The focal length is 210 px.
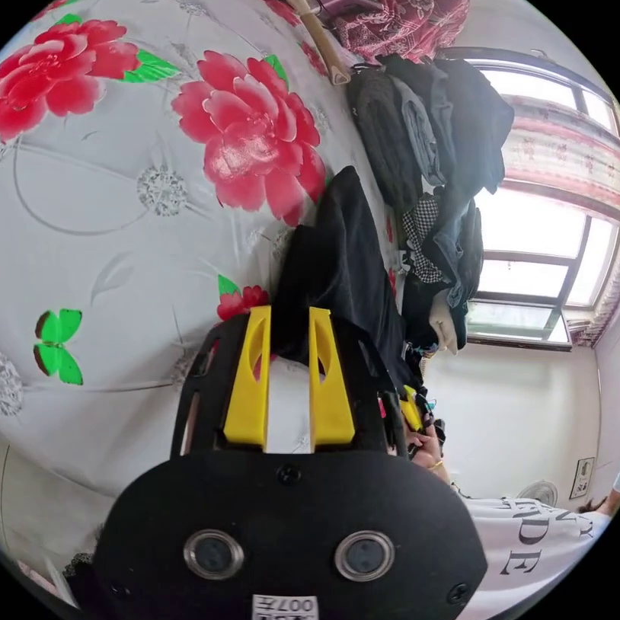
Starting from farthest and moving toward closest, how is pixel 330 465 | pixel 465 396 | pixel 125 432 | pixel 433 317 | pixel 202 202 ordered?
pixel 465 396 → pixel 433 317 → pixel 202 202 → pixel 125 432 → pixel 330 465

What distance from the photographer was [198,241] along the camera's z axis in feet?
0.432

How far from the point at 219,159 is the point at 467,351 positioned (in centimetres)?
301.0

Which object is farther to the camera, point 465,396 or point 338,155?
point 465,396

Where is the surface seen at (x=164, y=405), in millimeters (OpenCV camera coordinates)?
(-92, 62, 108)

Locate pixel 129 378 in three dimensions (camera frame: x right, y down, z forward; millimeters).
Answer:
(-102, 40, 91)

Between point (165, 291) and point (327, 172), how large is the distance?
27.4 centimetres

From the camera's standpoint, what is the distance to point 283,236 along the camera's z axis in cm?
20.8

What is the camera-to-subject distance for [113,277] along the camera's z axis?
0.084 metres

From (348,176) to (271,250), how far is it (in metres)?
0.172

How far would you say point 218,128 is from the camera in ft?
0.420

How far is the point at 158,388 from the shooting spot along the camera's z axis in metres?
0.106

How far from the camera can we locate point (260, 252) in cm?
18.3

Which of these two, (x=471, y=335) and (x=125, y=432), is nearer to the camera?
(x=125, y=432)

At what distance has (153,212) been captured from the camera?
0.101m

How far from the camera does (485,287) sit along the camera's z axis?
2174 mm

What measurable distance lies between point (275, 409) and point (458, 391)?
277.1 centimetres

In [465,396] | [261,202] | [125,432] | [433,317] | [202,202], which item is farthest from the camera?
[465,396]

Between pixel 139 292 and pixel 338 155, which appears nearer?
pixel 139 292

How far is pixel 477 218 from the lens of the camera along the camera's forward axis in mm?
567

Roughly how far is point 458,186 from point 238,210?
684 millimetres

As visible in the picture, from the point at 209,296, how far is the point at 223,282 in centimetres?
1.7

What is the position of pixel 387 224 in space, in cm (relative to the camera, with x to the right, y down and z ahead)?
(23.7, -25.7, 59.8)
